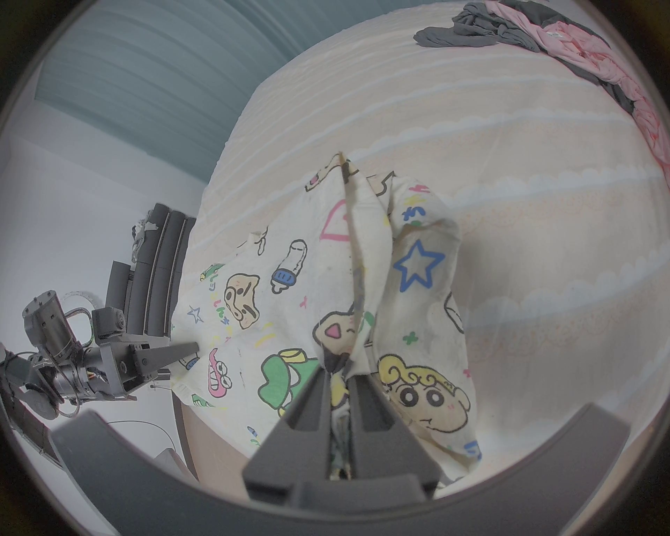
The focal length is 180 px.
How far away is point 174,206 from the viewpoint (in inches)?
53.30

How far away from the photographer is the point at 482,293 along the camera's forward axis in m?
0.085

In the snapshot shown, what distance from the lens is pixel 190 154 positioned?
1308 mm

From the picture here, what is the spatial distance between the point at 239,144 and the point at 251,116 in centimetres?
17.4

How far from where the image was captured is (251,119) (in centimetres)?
44.7

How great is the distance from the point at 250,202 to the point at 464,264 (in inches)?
10.92

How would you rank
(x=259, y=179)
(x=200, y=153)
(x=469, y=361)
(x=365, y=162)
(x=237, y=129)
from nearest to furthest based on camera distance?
(x=469, y=361) < (x=365, y=162) < (x=259, y=179) < (x=237, y=129) < (x=200, y=153)

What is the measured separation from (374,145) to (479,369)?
7.72 inches

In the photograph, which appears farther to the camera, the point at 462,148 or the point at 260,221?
the point at 260,221

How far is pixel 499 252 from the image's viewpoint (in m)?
0.084

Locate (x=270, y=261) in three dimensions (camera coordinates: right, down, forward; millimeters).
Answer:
(-46, -5, 127)

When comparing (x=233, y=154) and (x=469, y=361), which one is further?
(x=233, y=154)

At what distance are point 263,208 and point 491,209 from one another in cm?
24.1

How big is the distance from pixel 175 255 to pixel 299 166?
1.808 meters

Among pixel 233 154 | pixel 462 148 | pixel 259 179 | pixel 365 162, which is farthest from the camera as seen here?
pixel 233 154

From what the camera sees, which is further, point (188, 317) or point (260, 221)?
point (260, 221)

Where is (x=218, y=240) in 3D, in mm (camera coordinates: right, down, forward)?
(-206, -51, 286)

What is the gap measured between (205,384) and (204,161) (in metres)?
2.170

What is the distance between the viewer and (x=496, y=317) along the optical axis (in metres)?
0.078

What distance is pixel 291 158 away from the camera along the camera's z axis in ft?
0.730

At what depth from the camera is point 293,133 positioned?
0.245 meters

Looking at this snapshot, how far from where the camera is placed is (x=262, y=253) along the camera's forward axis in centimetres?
13.5

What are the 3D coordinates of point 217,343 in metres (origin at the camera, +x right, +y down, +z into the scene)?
(-0.116, 0.075, 0.153)
